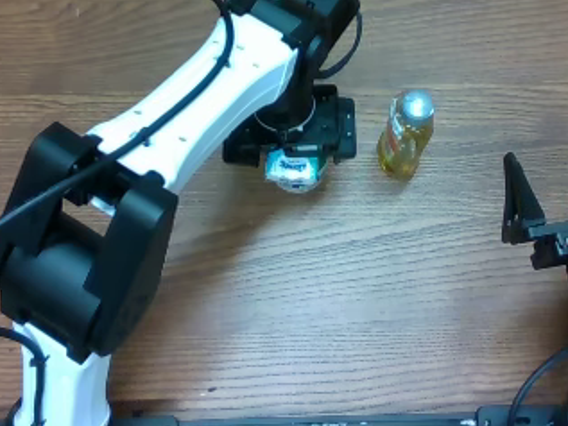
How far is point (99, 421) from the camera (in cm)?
67.2
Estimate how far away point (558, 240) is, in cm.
68.1
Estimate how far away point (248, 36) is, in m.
0.59
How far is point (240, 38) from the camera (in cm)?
58.6
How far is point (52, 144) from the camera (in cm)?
47.5
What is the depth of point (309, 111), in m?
0.75
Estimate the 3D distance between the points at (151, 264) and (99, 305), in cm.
3.8
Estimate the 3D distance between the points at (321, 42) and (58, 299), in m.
0.27
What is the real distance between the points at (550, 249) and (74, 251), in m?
0.40
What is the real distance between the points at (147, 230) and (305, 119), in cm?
31.4
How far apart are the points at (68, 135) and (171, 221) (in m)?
0.08
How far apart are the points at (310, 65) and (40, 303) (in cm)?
26.5
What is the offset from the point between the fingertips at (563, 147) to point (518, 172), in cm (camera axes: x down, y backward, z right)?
2.1, 2.4, -4.8
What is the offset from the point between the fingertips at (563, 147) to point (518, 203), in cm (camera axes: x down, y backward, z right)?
4.6, 4.6, -5.4
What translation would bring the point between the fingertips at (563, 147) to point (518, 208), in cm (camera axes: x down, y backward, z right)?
5.0, 5.0, -5.5
